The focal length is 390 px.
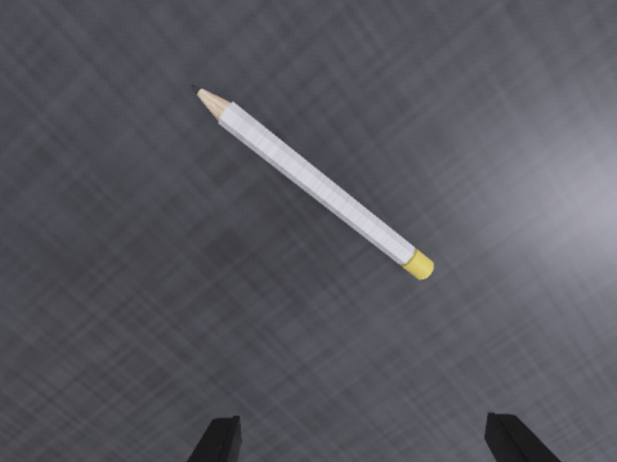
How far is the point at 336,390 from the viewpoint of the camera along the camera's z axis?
169 millimetres

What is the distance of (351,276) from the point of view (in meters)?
0.154

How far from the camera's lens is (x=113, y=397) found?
0.555 feet

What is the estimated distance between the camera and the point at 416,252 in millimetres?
144

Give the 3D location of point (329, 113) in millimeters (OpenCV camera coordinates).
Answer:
(7, -41, 138)

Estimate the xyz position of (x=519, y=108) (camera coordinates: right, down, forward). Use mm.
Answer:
(75, -43, 138)

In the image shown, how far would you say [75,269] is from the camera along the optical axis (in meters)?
0.154

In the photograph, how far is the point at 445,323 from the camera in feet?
0.525

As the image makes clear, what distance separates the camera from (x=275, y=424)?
17.3 cm

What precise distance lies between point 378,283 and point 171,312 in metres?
0.085

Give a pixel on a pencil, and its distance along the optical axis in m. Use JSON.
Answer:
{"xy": [314, 183], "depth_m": 0.136}

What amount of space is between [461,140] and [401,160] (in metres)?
0.023

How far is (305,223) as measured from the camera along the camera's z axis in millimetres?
149

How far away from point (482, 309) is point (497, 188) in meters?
0.051
